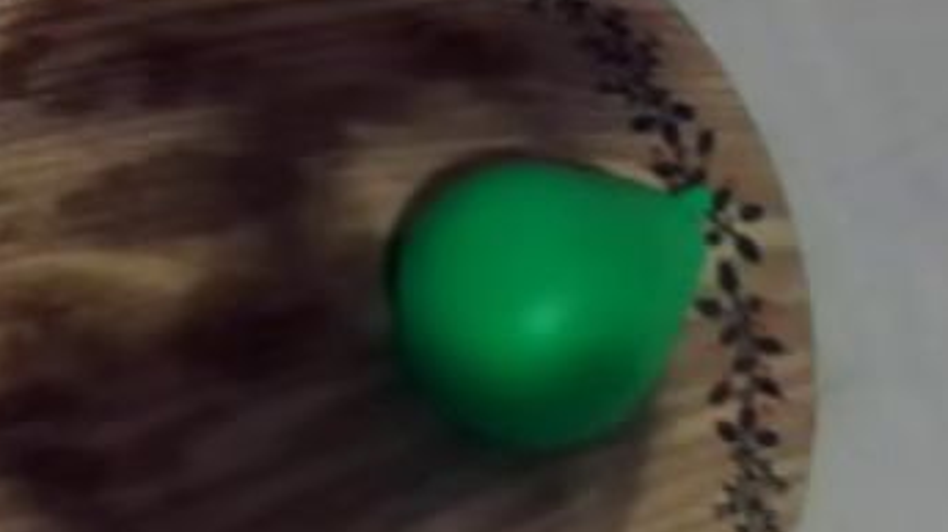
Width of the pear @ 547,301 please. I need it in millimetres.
66 mm
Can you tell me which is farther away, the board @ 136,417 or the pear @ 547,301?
the board
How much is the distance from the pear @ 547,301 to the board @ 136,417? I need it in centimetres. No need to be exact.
It's about 11 cm.
